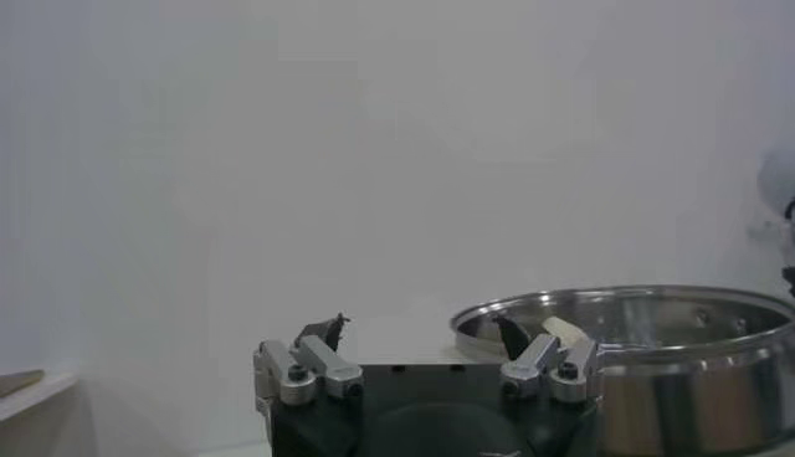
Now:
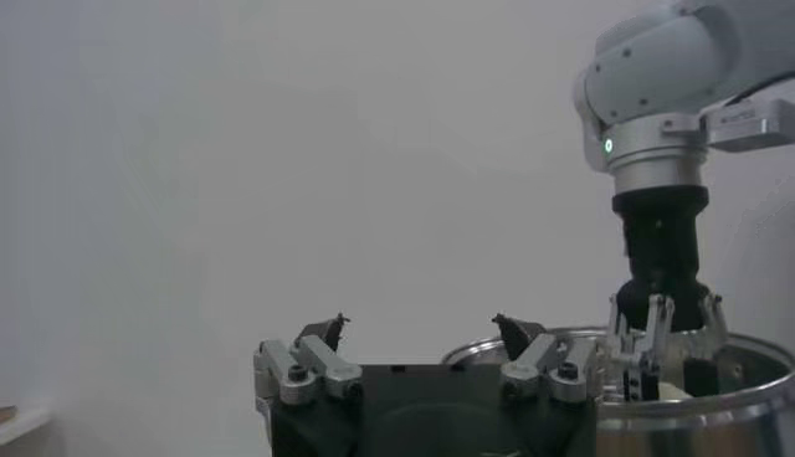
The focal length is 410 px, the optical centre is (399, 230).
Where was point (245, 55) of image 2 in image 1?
[247, 20]
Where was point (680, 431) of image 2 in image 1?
[681, 376]
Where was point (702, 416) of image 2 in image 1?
[703, 362]
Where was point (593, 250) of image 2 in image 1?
[600, 215]
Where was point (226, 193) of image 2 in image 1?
[234, 161]
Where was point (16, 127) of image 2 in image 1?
[23, 98]
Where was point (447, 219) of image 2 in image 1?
[454, 185]
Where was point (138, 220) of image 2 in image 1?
[148, 190]
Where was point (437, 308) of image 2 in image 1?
[445, 273]
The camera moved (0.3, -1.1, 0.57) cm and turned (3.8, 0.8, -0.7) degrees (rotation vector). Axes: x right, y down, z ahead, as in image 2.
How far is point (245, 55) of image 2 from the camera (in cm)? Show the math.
In image 1: (247, 20)
Lens distortion: small
Corrected for the turn = (247, 20) rotated by (-3.8, -0.8, 0.7) degrees = (248, 50)
Shift in y = 50 - 55 = -5 px, too small to triangulate
Depth ≈ 69.9 cm
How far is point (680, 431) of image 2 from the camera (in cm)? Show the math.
In image 1: (681, 376)
Lens distortion: small
Corrected for the turn = (681, 376) rotated by (-3.8, -0.8, 0.7) degrees = (678, 409)
Shift in y = 409 - 431 = -22 px
Pixels from centre = 409 - 230 = 179 px
Depth = (focal length * move down - pixels from centre * move ahead) / shift = (410 * (-1.1) - 179 * 0.57) / (-22) = (-451 - 102.03) / (-22) = -553.03 / (-22) = 25.1 cm
